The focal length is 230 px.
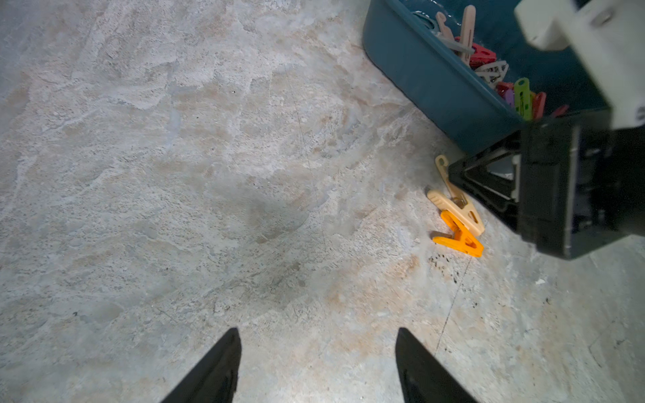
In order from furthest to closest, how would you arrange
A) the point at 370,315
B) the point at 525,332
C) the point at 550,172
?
the point at 525,332, the point at 370,315, the point at 550,172

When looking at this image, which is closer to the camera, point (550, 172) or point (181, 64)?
point (550, 172)

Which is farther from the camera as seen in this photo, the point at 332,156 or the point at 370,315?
the point at 332,156

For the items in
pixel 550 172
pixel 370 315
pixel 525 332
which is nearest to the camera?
pixel 550 172

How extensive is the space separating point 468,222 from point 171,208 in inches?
9.89

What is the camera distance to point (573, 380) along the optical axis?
19.9 centimetres

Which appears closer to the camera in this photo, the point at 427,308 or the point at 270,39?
the point at 427,308

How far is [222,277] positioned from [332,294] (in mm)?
84

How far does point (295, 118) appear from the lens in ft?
0.70

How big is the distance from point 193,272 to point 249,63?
0.18 metres

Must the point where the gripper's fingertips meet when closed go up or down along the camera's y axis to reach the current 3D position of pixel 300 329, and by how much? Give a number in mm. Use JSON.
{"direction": "down", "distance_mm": 37}

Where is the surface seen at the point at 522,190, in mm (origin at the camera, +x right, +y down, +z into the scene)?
(126, -8, 139)

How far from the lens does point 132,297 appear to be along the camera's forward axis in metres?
0.15

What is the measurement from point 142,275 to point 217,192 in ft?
0.24

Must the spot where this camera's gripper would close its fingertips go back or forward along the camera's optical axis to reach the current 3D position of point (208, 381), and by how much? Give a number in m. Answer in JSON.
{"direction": "back", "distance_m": 0.030}

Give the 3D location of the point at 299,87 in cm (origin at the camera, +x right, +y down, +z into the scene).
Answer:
(-1.9, -10.9, 22.3)

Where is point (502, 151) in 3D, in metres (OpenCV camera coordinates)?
(0.131, -0.035, 0.160)

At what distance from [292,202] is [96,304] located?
14.7 cm

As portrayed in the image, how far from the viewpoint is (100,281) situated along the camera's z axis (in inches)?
6.02

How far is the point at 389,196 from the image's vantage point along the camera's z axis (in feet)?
0.69

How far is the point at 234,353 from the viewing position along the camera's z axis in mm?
84

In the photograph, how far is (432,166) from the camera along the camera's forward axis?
0.23 metres

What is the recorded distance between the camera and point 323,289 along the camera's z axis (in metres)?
0.18

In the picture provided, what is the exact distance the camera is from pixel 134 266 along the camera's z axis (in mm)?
159

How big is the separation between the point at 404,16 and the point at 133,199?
25.3 cm

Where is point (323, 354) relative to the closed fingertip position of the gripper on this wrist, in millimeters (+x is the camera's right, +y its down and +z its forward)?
(4, 53, 72)

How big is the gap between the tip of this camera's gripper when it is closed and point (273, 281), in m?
0.09
